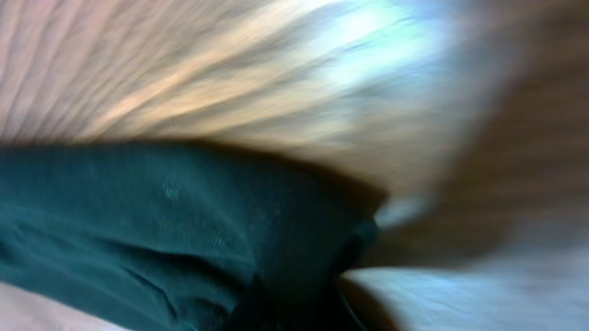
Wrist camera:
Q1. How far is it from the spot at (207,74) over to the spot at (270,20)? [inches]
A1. 1.0 inches

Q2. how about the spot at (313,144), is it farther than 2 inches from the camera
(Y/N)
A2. Y

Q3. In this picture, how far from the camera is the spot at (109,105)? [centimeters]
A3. 10.8 centimeters

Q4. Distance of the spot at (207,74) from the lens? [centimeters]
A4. 8.2 centimeters

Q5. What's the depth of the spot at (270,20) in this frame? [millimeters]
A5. 68 millimeters

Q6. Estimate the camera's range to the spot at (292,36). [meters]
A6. 0.067 meters

